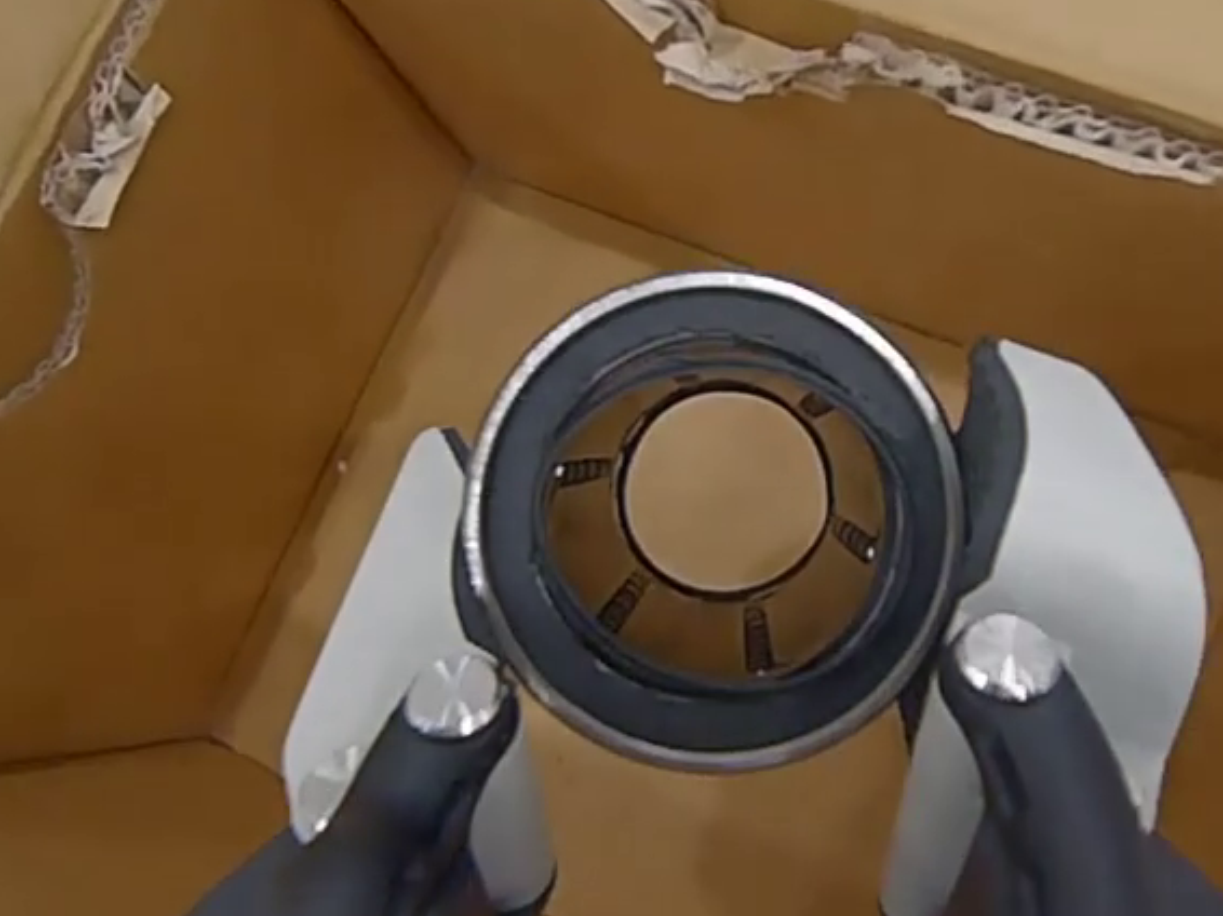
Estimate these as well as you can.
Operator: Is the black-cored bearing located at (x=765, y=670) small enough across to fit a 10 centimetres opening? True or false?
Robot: True.
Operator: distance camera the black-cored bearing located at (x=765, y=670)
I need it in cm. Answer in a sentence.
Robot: The depth at the black-cored bearing located at (x=765, y=670) is 10.0 centimetres.
